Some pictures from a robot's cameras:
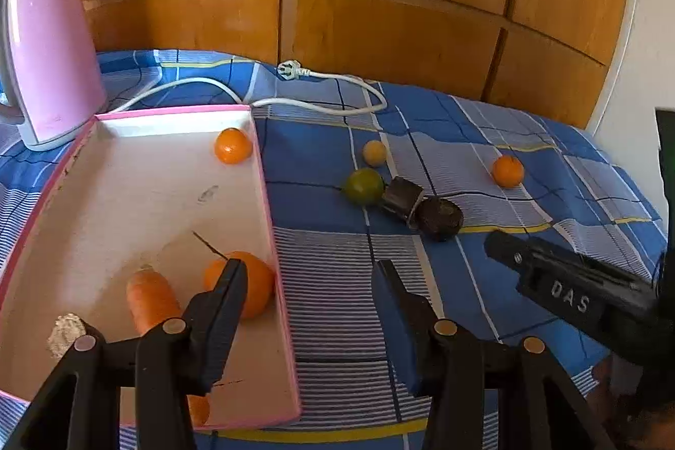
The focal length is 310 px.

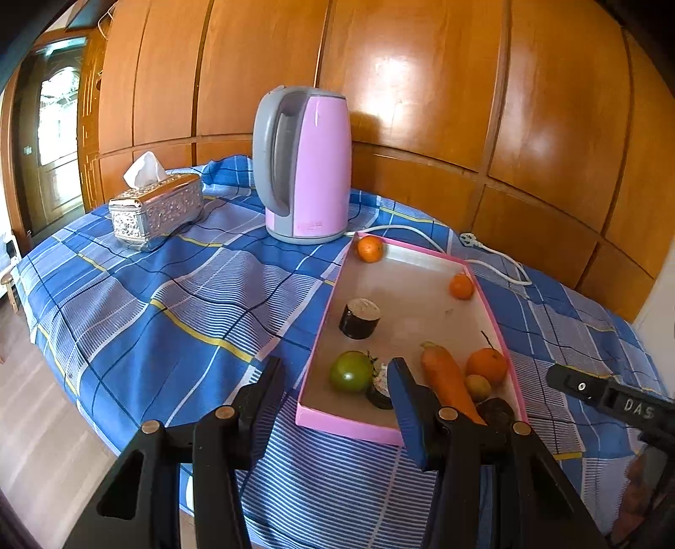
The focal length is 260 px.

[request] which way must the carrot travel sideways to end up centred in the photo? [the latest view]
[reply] left
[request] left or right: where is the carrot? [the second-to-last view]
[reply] left
